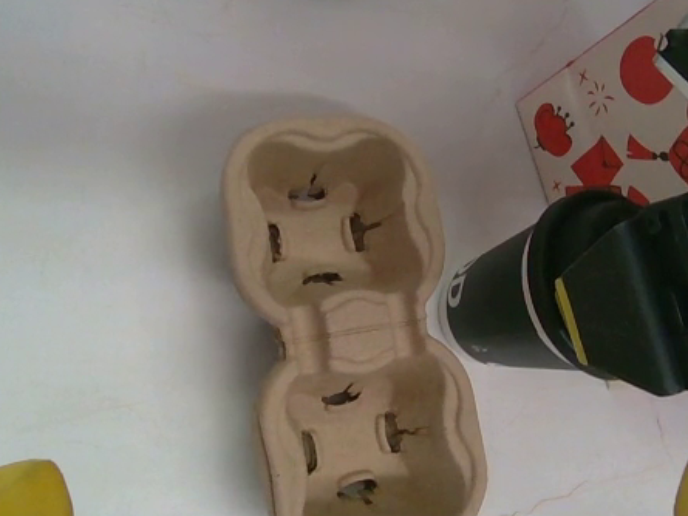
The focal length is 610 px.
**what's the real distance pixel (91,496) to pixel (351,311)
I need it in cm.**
14.4 cm.

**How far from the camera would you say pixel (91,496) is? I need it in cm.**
27.5 cm.

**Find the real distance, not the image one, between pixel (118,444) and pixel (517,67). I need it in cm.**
35.3 cm.

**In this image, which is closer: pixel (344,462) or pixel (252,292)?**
Pixel (252,292).

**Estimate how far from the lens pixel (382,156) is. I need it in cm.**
31.5 cm.

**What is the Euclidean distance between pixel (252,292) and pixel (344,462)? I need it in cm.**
10.6 cm.

